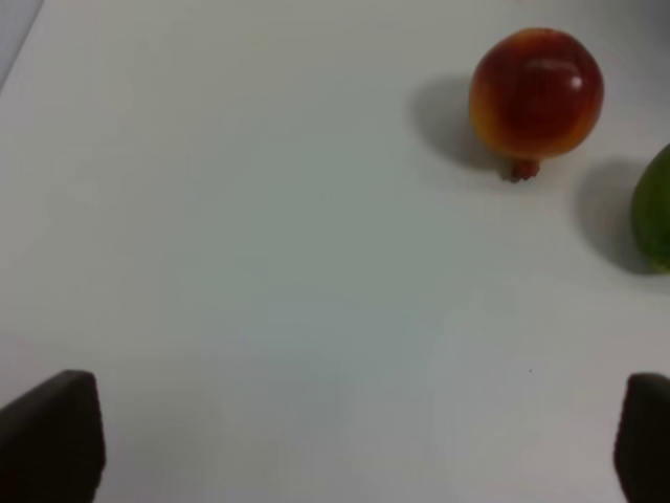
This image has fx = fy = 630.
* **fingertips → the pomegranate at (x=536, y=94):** 297 millimetres
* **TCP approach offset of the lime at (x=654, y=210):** 236 millimetres
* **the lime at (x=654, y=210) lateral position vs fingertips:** 173 millimetres right
